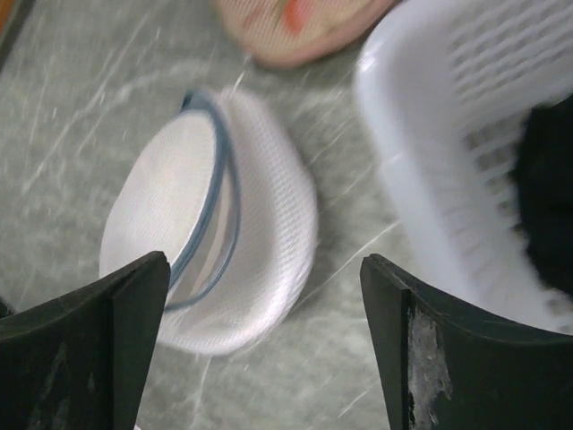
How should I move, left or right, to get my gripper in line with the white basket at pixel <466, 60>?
right

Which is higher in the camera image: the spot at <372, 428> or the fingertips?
the fingertips

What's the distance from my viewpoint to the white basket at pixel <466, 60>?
0.184 m

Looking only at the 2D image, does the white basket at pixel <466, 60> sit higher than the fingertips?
yes

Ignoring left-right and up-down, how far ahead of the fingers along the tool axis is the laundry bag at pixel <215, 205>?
0.074 m

